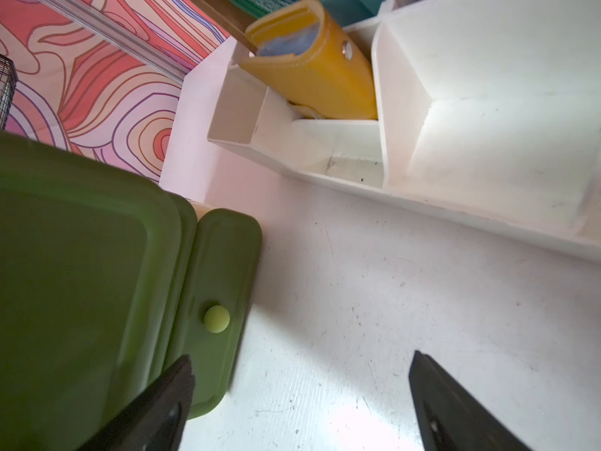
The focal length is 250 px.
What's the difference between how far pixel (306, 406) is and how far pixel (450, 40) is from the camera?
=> ~4.0 inches
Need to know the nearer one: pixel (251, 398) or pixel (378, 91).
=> pixel (378, 91)
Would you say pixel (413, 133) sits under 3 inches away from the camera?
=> no
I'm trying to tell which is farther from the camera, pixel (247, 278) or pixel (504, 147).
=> pixel (247, 278)
